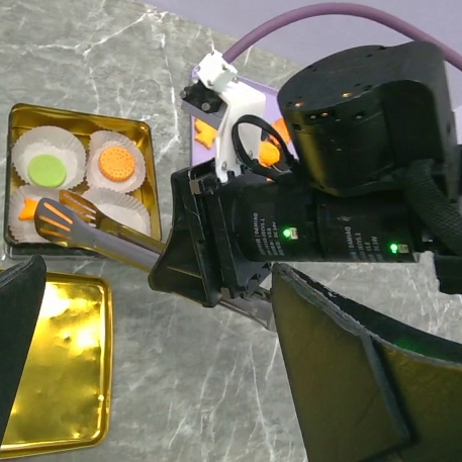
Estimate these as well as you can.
<question>What gripper opening do I need for the lime green cookie at [47, 171]?
1. 4.4 centimeters
2. 2.6 centimeters</question>
<answer>1</answer>
<question>Does the orange cookie at [116, 163] have a width larger than 10 centimeters?
1. Yes
2. No</question>
<answer>2</answer>
<question>closest to cam between the orange cookie at [116, 163] and the tray at [60, 410]?
1. the tray
2. the orange cookie</question>
<answer>1</answer>
